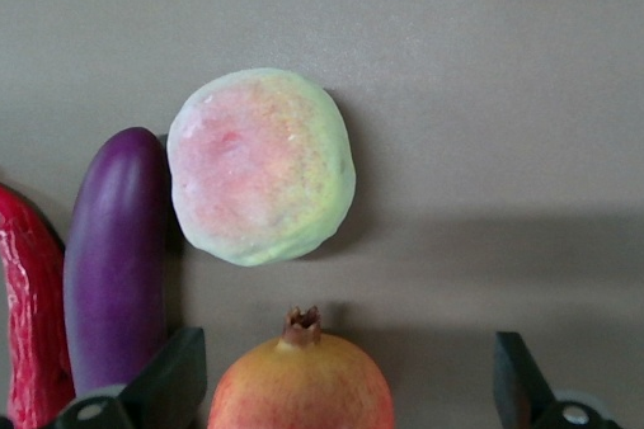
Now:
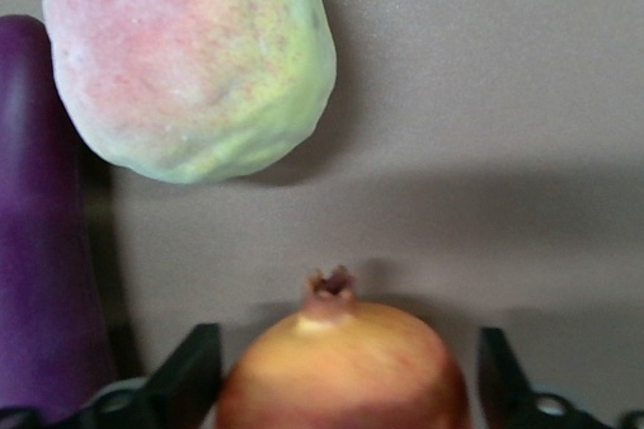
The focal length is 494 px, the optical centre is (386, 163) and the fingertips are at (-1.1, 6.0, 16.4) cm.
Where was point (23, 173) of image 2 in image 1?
[131, 241]
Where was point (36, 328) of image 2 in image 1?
[128, 351]
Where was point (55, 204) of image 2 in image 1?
[148, 263]
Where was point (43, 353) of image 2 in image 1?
[129, 367]
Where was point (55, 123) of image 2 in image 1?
[155, 206]
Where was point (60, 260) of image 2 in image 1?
[147, 304]
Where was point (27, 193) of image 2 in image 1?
[132, 255]
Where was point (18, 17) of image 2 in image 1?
[140, 129]
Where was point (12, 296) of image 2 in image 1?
[115, 329]
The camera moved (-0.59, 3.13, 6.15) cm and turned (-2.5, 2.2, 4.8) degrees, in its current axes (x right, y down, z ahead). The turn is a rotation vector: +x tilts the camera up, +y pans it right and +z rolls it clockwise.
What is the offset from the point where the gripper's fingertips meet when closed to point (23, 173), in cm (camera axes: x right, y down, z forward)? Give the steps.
Match in image 1: (131, 241)
Lens distortion: small
Without the rotation = (131, 241) rotated by (2.5, -2.2, -4.8) degrees = (115, 243)
Disparity in x = 115 - 23 = 92 px
Pixels from centre = 115 - 386 = -271 px
Depth = (focal length * move right - pixels from centre * move ahead) / disparity = (494 * (-0.59) - (-271) * 6.15) / 92 = (-291.46 - (-1666.65)) / 92 = 1375.19 / 92 = 14.9 cm
Right of the camera ≈ -11.1 cm
Down from the camera ≈ 0.3 cm
Offset = (right, down, depth) - fingertips = (-11.1, 0.3, 14.9) - (-1.1, 6.0, 16.4) = (-10.0, -5.7, -1.5) cm
Between the fingers? no
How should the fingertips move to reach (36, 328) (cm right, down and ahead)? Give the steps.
Match in image 1: (128, 351)
Lens distortion: small
Without the rotation = (128, 351) rotated by (2.5, -2.2, -4.8) degrees = (124, 352)
Disparity in x = 124 - 36 = 88 px
Pixels from centre = 124 - 386 = -262 px
Depth = (focal length * move right - pixels from centre * move ahead) / disparity = (494 * (-0.59) - (-262) * 6.15) / 88 = (-291.46 - (-1611.3)) / 88 = 1319.84 / 88 = 15.0 cm
Right of the camera ≈ -10.8 cm
Down from the camera ≈ 5.1 cm
Offset = (right, down, depth) - fingertips = (-10.8, 5.1, 15.0) - (-1.1, 6.0, 16.4) = (-9.7, -0.9, -1.4) cm
Between the fingers? no
